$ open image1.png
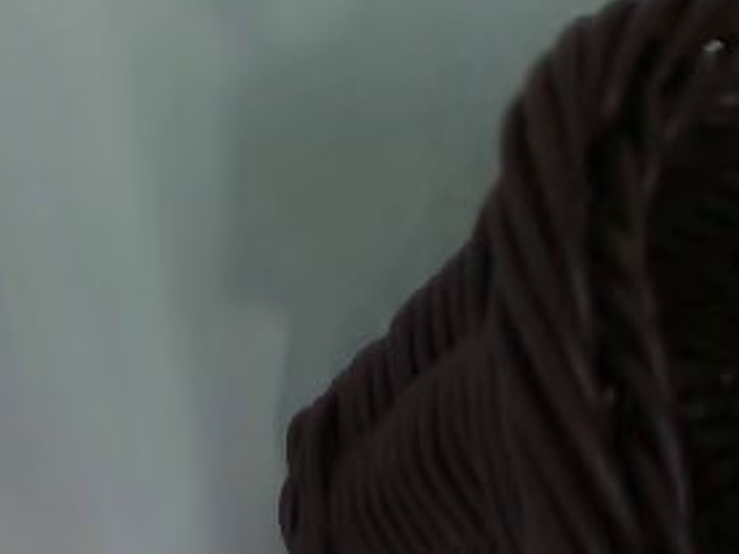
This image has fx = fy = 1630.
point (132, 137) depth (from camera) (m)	0.26
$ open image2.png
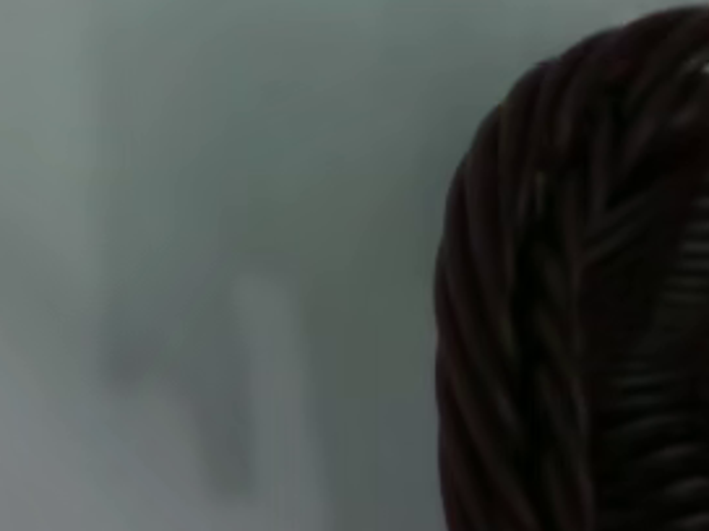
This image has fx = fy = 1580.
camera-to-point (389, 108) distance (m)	0.28
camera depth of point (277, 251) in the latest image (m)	0.27
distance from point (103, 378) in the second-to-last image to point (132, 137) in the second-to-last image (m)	0.04
